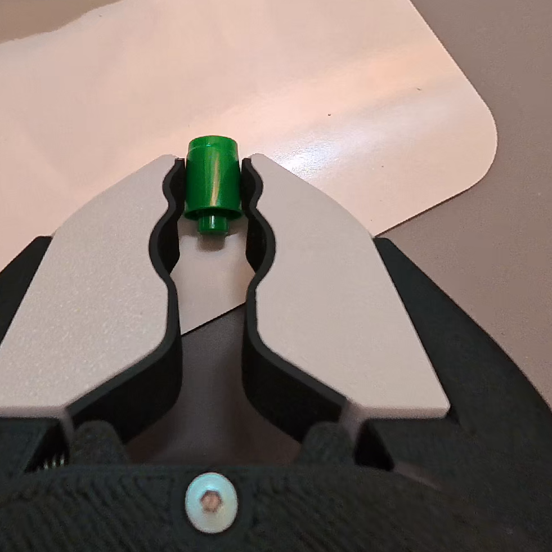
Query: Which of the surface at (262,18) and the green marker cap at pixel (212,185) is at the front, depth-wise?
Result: green marker cap at pixel (212,185)
